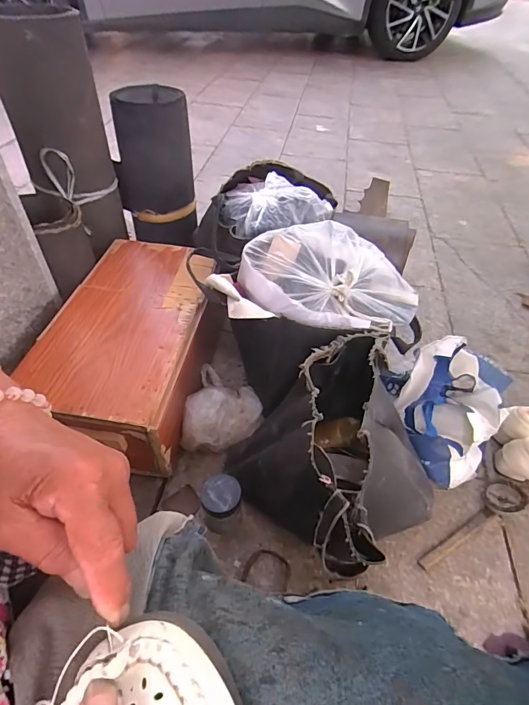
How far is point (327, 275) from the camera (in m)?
0.649
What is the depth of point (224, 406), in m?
0.727
